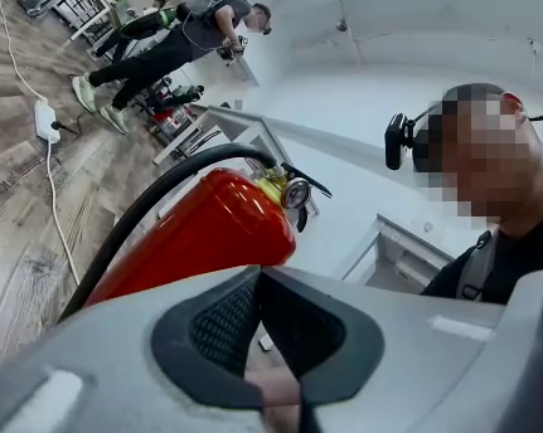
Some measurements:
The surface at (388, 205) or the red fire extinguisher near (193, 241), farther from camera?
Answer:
the surface at (388, 205)
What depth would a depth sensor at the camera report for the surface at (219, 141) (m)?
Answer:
3.05 m
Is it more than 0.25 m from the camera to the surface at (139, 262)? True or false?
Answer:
false
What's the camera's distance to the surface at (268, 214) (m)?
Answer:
0.17 m
